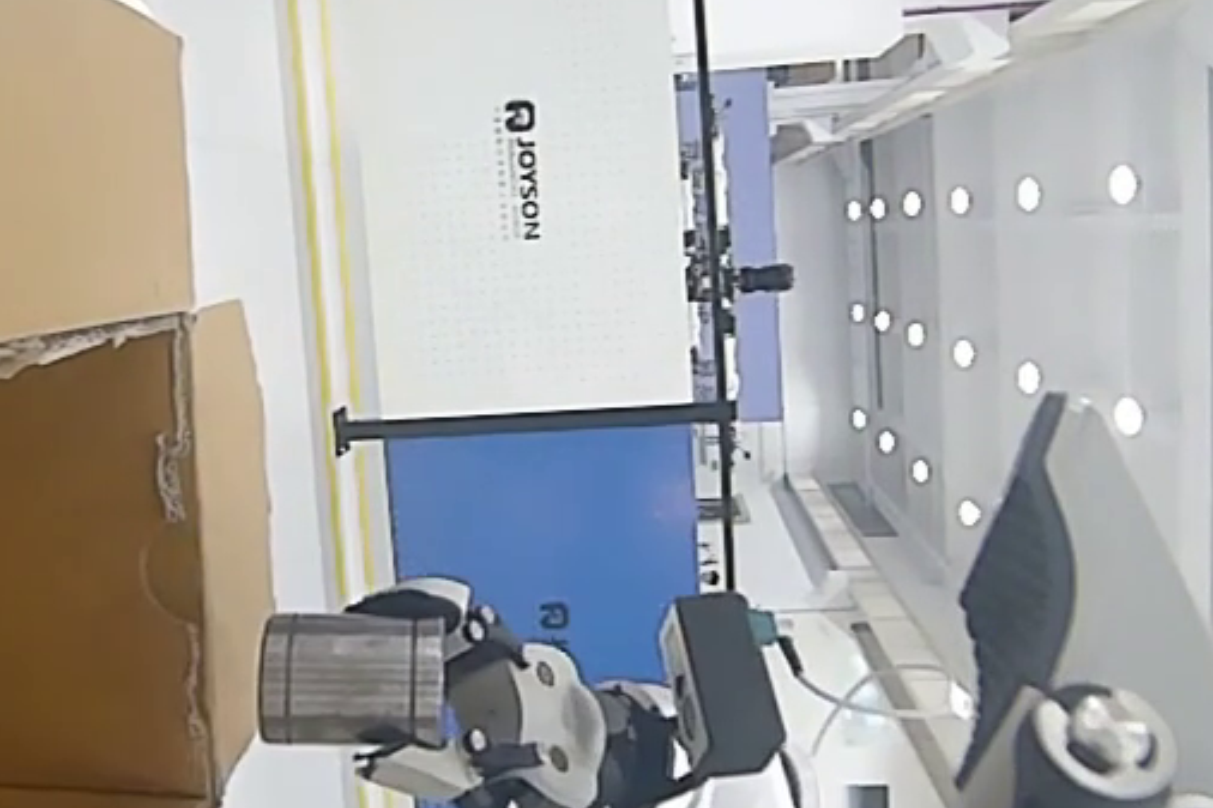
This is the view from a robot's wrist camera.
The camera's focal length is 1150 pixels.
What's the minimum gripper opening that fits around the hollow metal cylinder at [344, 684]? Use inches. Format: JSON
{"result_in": 1.9}

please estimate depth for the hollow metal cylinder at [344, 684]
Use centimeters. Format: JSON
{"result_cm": 44.0}

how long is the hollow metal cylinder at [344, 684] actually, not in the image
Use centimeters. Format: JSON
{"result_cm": 7.0}

